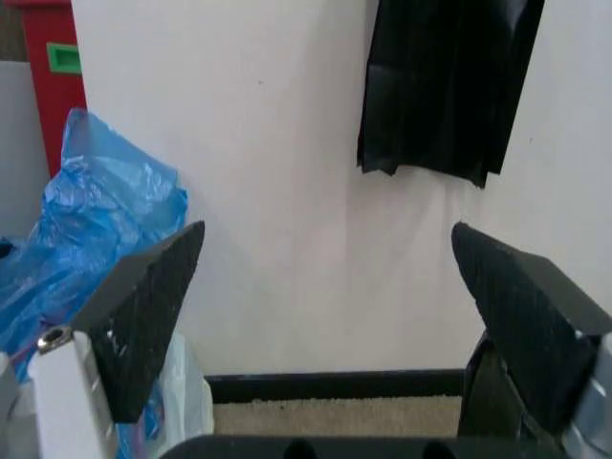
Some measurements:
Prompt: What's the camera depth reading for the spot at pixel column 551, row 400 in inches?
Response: About 3.1 inches.

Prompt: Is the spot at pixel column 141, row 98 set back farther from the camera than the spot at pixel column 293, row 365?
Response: Nope.

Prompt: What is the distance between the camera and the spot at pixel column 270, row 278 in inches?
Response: About 23.9 inches.

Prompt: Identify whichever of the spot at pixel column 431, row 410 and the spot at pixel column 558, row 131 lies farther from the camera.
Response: The spot at pixel column 431, row 410.

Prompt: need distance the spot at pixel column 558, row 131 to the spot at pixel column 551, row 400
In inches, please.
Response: About 25.8 inches.

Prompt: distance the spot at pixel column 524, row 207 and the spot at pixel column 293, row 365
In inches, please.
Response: About 20.9 inches.

